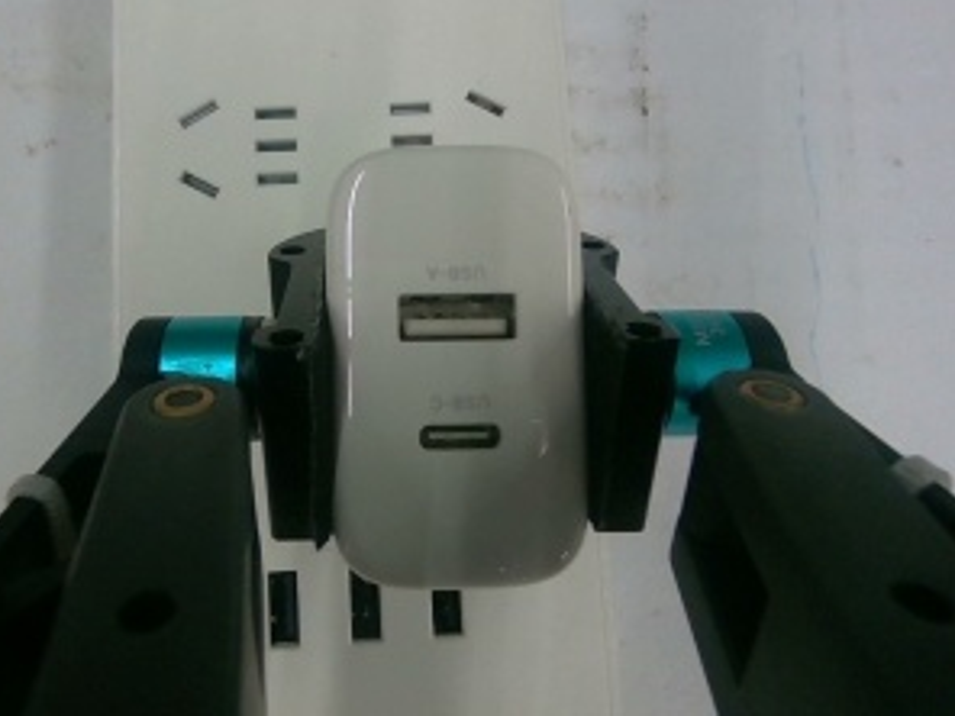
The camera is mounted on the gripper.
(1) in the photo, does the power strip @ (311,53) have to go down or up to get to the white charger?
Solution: Down
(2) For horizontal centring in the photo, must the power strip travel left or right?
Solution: Right
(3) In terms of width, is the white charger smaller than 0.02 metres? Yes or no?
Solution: No
